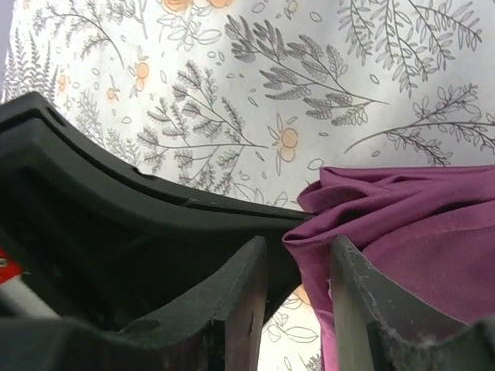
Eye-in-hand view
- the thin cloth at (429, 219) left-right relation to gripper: Right.
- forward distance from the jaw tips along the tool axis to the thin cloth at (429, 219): 0.5 cm.
